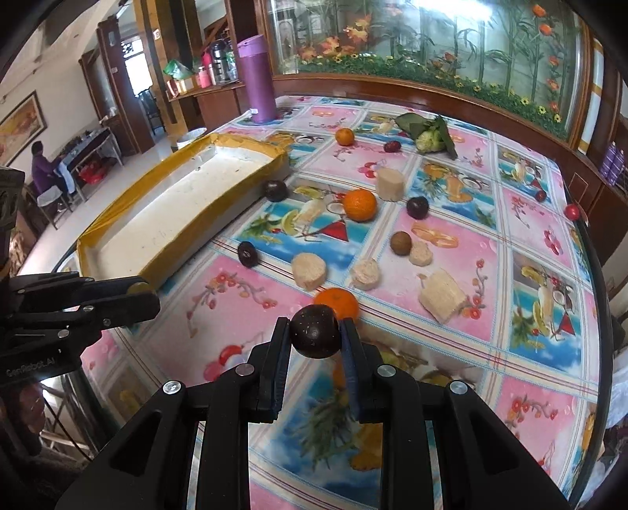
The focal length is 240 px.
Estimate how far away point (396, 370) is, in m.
0.08
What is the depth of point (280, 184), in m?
0.27
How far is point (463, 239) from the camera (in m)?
0.22
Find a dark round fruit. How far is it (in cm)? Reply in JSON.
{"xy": [316, 332], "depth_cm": 10.9}
